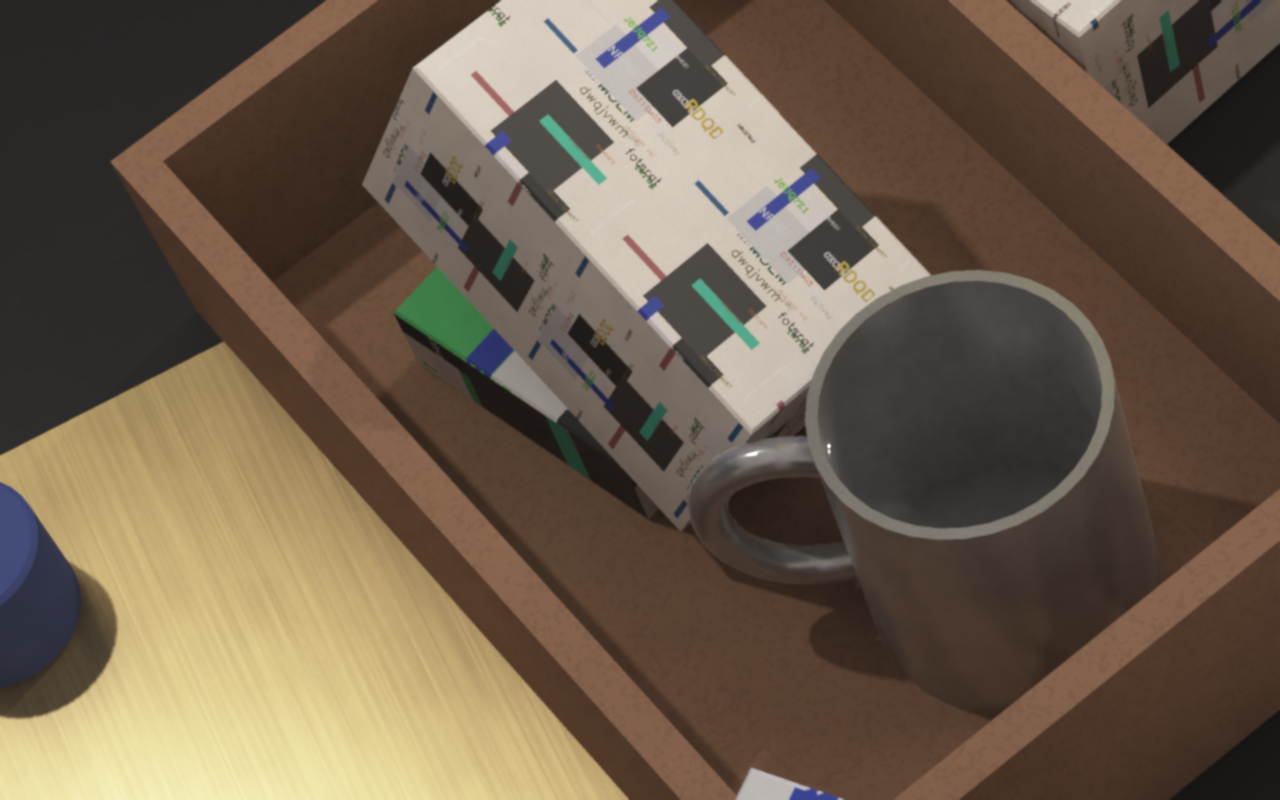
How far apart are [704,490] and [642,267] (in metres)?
0.056

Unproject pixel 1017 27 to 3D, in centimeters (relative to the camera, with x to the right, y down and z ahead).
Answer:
(9.6, -9.5, 111.9)

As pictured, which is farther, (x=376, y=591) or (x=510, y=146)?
(x=376, y=591)

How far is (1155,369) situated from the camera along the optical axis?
114.2cm

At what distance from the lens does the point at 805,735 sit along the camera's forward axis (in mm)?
1110

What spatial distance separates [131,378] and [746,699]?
0.211 meters

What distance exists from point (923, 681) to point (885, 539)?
78mm

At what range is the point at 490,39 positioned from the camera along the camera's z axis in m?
1.083

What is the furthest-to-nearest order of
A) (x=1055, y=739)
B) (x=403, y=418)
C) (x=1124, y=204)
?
(x=403, y=418) → (x=1124, y=204) → (x=1055, y=739)

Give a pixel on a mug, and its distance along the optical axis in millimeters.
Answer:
(960, 450), 1125 millimeters

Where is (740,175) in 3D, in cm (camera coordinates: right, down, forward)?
(2.5, -5.6, 108.5)

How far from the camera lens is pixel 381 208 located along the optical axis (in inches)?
48.18

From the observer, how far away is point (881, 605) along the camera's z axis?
107.8 cm

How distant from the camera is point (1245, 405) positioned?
1.131 meters

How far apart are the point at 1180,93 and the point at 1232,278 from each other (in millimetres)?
103

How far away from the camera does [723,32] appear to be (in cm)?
122.9

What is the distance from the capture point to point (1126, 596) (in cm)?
108.0

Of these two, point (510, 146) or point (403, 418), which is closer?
point (510, 146)
